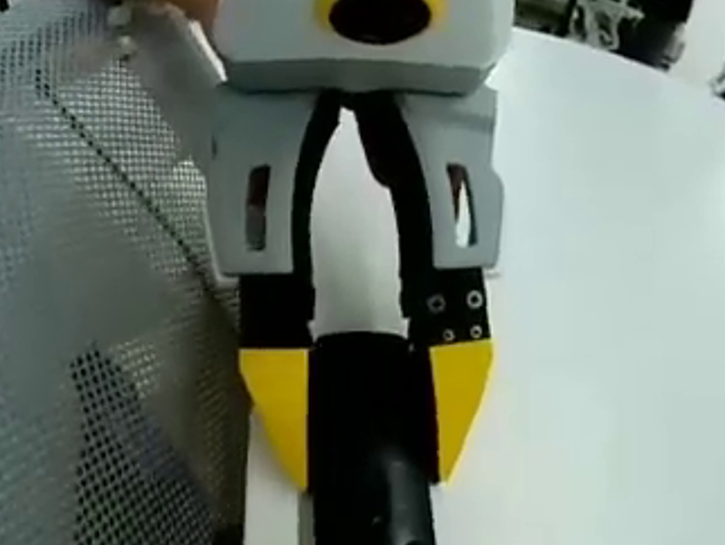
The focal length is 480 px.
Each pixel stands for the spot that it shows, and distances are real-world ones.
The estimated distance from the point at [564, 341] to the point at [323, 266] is 0.116 m.
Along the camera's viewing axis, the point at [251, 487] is 0.145 m out.
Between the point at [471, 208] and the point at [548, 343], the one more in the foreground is the point at [471, 208].
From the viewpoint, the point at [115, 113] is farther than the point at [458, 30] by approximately 0.073 m.
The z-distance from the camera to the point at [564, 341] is 0.202 m.
